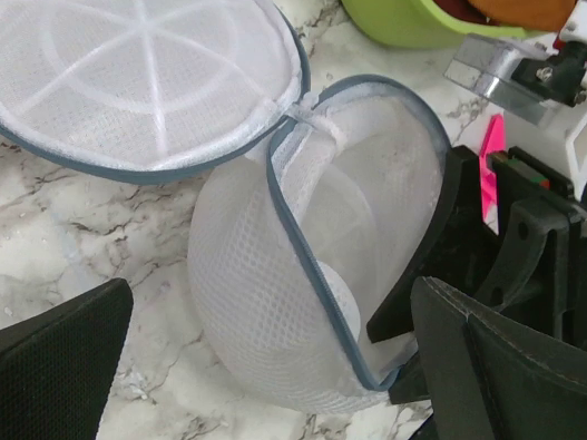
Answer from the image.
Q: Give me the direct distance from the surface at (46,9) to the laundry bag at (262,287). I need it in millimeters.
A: 162 millimetres
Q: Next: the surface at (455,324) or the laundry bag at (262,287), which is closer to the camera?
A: the surface at (455,324)
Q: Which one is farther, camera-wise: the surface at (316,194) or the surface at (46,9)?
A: the surface at (316,194)
